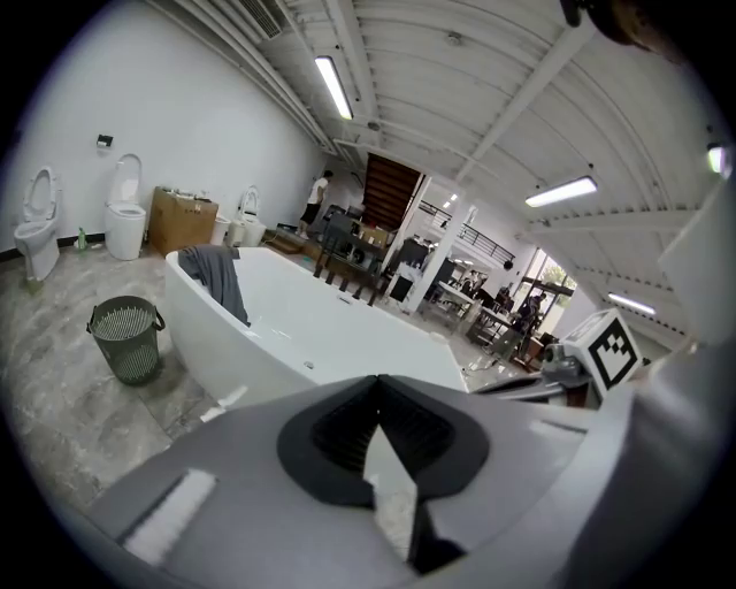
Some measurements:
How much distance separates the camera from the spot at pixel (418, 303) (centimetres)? 346.2 cm
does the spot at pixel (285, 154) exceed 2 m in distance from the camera yes
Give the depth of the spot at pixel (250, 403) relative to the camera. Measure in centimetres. 50.3 cm
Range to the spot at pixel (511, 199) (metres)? 2.521 m
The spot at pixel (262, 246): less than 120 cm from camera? no
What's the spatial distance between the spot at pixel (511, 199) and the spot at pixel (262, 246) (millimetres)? 4843 mm
